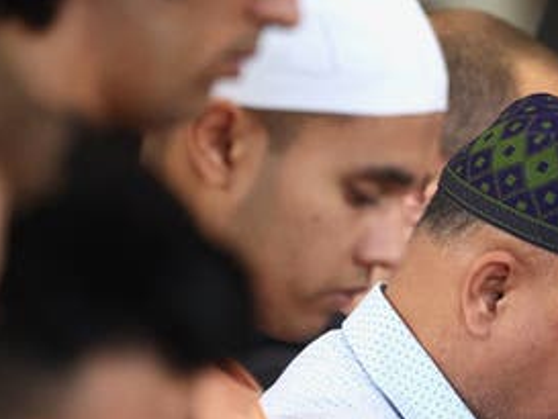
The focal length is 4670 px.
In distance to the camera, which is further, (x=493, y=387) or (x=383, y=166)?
(x=383, y=166)

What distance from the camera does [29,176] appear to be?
298 centimetres

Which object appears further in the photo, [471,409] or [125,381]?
[471,409]

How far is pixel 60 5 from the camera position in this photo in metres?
4.30

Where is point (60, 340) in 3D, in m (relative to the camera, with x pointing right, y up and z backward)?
(-0.15, -0.09, -3.10)

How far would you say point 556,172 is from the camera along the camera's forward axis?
4.89 meters

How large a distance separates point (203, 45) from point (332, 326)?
1.29 meters

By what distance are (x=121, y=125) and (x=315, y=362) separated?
0.78 metres

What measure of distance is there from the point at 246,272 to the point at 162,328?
0.53 feet

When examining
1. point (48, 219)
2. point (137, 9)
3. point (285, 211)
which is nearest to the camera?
point (48, 219)

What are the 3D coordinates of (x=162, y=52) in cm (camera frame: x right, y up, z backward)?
(-11, 15, -433)

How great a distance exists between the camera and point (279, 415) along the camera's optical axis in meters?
4.90

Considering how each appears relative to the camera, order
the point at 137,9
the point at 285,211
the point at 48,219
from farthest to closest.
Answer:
the point at 285,211, the point at 137,9, the point at 48,219

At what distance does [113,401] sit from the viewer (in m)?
3.15

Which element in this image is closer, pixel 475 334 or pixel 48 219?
pixel 48 219

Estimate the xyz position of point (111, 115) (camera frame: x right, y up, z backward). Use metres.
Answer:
(-0.15, 0.09, -4.25)

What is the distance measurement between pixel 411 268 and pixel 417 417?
0.23 meters

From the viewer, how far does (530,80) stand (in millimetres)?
6123

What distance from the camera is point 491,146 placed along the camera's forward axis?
5.00 m

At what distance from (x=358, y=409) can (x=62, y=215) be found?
1802 millimetres

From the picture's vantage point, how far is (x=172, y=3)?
4428 mm

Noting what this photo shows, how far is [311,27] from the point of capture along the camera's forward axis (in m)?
5.81

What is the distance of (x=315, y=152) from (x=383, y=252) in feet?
0.56
